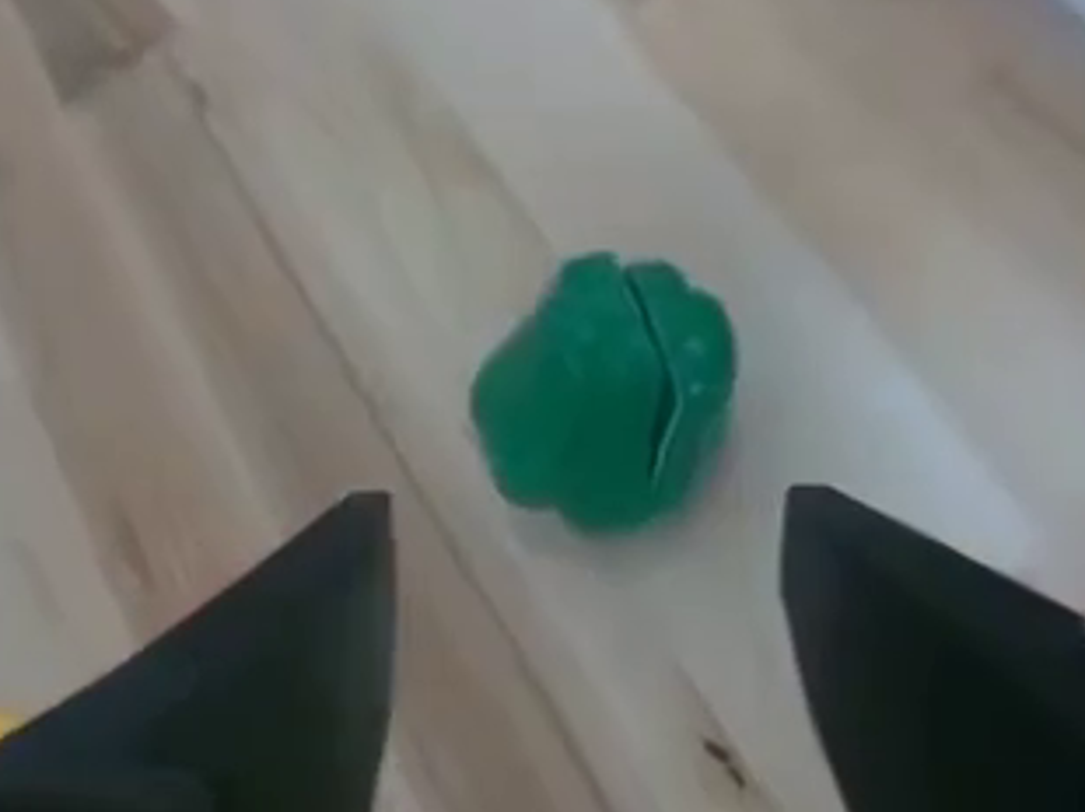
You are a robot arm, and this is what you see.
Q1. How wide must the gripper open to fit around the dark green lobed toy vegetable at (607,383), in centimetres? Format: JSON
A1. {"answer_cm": 4.2}

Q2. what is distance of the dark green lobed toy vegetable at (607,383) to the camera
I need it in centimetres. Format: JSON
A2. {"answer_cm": 19.5}

